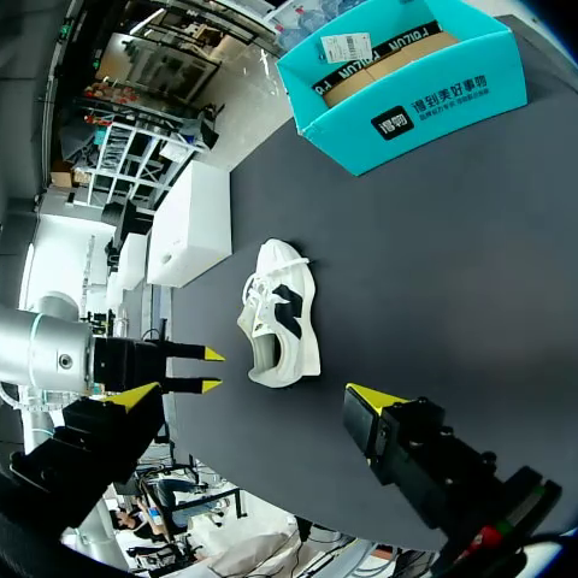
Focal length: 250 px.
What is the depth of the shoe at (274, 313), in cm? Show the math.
Physical span ≈ 12.9 cm
Edges: (239, 316), (310, 311)
Span in pixels = √((310 - 239)² + (316 - 311)²) = 71 px
Distance = focal length × physical span / span in pixels = 250 × 12.9 / 71 = 45.4 cm
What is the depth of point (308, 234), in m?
0.490
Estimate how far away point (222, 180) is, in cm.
74.9
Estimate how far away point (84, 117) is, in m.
2.047
